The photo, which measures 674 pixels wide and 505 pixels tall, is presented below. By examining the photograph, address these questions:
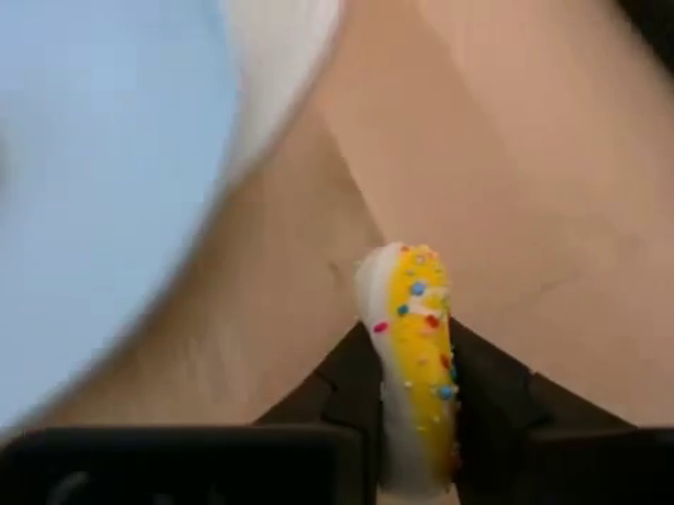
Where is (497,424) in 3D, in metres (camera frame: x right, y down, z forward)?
(0.024, 0.025, 0.065)

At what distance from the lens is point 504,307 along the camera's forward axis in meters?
0.124

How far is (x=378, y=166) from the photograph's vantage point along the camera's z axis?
0.451 ft

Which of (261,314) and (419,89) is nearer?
(261,314)

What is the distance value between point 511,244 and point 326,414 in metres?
0.090

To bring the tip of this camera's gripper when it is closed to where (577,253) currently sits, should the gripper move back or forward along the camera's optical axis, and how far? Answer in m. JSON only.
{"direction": "forward", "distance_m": 0.021}

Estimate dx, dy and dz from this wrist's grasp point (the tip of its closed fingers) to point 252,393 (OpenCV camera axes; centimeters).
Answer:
(-3.8, 1.7, 0.8)

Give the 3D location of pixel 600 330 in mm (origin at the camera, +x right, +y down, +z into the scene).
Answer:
(74, 22, 122)

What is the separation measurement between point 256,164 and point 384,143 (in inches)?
1.55

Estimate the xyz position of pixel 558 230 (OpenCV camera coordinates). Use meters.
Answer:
(0.066, -0.006, 0.131)

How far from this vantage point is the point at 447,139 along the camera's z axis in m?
0.140

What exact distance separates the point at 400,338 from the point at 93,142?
0.350ft

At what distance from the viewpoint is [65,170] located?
0.429 feet

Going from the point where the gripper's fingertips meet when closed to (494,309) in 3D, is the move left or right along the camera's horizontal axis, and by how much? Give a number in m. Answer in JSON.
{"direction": "right", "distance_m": 0.027}

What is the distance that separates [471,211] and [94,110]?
114mm

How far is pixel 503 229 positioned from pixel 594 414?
7.9 cm

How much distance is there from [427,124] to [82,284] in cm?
10.8

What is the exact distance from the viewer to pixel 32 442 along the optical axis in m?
0.036

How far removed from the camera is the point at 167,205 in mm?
119

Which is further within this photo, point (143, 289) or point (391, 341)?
point (143, 289)

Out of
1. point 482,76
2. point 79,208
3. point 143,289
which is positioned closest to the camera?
point 143,289

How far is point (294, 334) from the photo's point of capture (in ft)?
0.398

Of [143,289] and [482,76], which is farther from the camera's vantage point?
[482,76]

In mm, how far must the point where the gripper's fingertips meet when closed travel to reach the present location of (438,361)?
27

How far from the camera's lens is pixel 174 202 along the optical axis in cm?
11.7

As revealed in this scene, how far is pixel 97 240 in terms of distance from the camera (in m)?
0.123

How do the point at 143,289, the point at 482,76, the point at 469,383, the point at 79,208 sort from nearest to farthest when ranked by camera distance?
the point at 469,383
the point at 143,289
the point at 79,208
the point at 482,76
